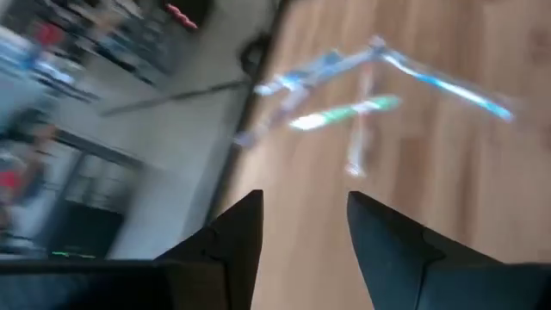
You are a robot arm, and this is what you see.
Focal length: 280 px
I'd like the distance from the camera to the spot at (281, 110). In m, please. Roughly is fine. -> around 0.55 m
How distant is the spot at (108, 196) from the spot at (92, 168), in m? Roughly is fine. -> around 0.30 m
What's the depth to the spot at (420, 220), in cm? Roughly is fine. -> around 32 cm
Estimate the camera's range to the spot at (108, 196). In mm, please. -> around 2643 mm
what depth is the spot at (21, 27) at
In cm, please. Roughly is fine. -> around 278 cm
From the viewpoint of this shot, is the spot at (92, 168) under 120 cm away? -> no
